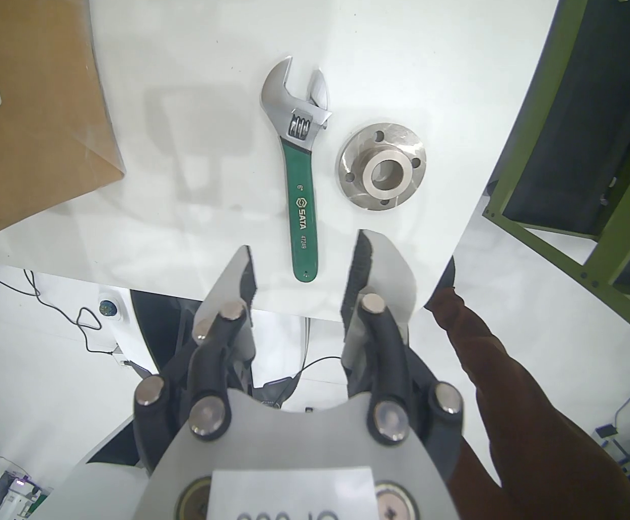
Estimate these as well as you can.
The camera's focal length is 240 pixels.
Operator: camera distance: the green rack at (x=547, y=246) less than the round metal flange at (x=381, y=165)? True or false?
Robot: false
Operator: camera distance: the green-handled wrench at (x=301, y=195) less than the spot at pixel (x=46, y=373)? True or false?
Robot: true
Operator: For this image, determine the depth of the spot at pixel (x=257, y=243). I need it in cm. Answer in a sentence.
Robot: Seen from the camera, the spot at pixel (x=257, y=243) lies at a depth of 20.0 centimeters.
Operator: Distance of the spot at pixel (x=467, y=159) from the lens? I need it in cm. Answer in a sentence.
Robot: The spot at pixel (x=467, y=159) is at a depth of 15.7 centimeters.
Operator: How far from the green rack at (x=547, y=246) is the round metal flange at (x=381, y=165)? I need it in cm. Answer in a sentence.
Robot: The straight-line distance between the round metal flange at (x=381, y=165) and the green rack at (x=547, y=246) is 55.7 centimeters.
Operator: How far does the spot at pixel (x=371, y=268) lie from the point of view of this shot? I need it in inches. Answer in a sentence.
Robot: The depth of the spot at pixel (x=371, y=268) is 3.8 inches.
